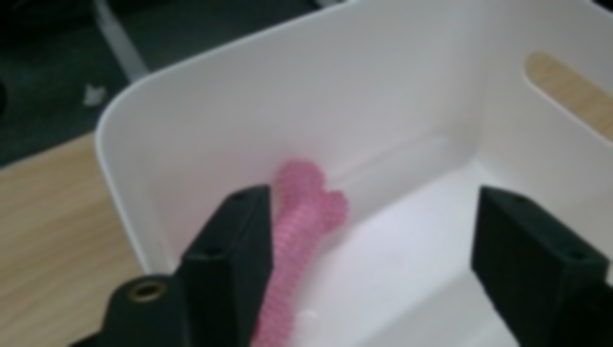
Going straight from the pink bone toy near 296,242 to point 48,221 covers 0.190 meters.
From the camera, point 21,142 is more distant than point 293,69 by 0.995 meters.
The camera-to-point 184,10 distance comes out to 1.619 meters.
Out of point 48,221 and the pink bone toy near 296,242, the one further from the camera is point 48,221.
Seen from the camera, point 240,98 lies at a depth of 0.217 meters.
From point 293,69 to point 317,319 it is 0.154 meters.
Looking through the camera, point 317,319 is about 0.258 meters away.
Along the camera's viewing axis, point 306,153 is 0.279 meters out.
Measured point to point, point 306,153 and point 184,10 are 1.541 meters apart.
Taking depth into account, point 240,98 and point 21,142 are 1.268 meters apart.
